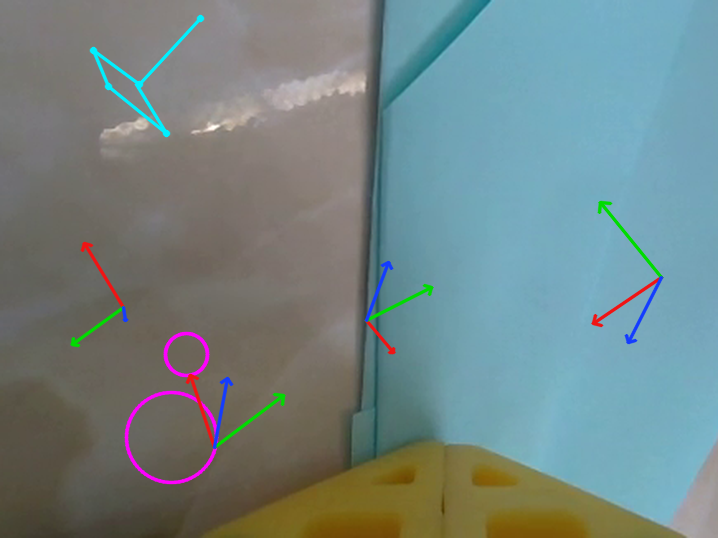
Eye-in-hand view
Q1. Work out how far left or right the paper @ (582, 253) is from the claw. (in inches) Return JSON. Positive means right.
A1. {"right_in": 0.9}

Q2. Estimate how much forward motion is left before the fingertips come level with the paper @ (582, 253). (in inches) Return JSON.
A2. {"result_in": 1.0}

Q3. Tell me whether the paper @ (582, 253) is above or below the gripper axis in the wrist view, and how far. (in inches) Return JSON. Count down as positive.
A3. {"down_in": -0.9}

